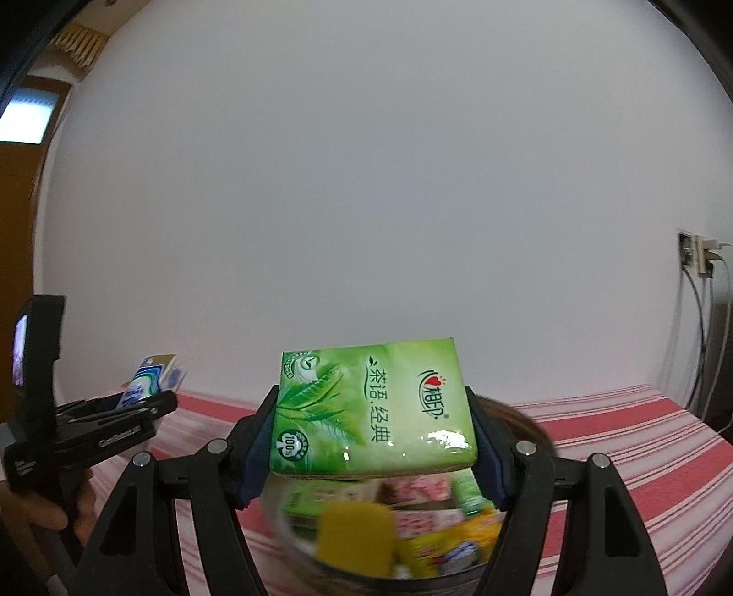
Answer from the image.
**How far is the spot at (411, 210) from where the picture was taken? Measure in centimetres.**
32.5 centimetres.

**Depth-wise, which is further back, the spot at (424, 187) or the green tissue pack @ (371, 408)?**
The spot at (424, 187), by depth.

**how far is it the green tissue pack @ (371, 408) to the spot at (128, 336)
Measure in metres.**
Around 0.619 metres.

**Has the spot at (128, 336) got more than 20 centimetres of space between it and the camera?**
Yes

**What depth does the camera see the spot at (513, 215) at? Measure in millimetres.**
Around 303 millimetres.

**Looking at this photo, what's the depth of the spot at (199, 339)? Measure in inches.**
Approximately 16.4 inches.

